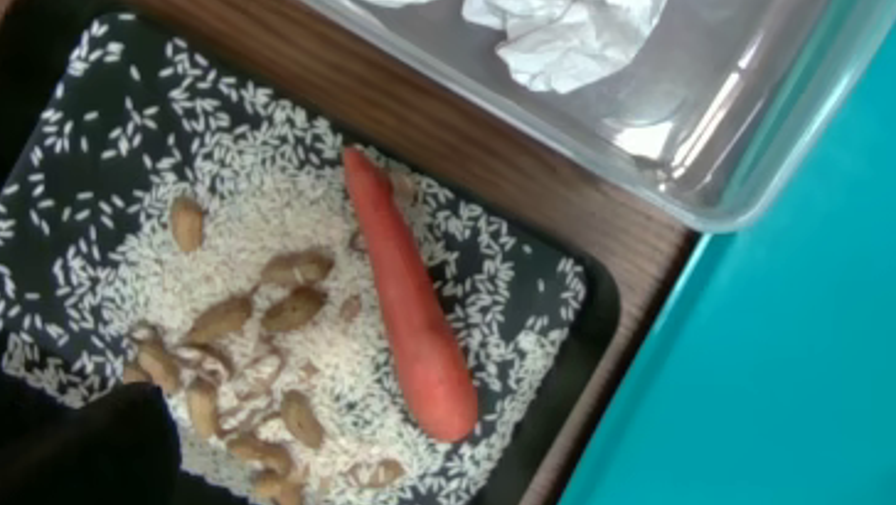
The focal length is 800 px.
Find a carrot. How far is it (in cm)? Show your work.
Pixel: (427, 355)
Edge pixels: (358, 150), (454, 440)
Apparent size = √((454 - 358)² + (440 - 150)²) = 305 px
True size ≈ 12.8 cm
Distance from the camera = focal length × true size / apparent size = 800 × 12.8 / 305 = 33.6 cm
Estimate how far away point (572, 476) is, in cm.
35.4
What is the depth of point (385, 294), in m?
0.332
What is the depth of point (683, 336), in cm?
36.1
